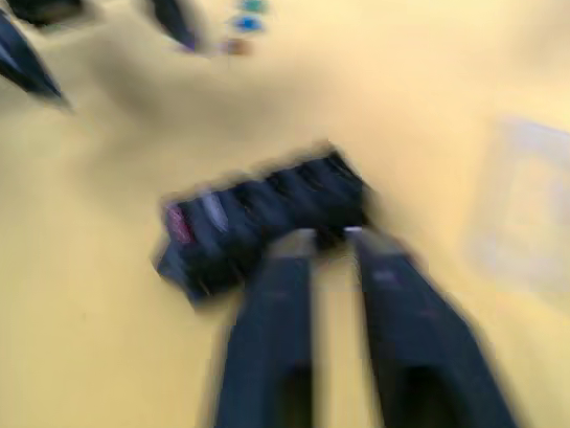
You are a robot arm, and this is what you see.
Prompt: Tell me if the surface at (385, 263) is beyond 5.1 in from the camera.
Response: No.

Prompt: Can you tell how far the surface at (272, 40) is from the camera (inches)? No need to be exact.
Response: 12 in.

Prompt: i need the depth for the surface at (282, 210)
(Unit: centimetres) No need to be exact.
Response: 18 cm.

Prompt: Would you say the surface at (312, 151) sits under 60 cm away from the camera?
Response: Yes.

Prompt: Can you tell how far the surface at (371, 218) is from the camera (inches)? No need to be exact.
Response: 8 in.

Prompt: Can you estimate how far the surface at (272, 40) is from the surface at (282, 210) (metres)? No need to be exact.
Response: 0.18 m.

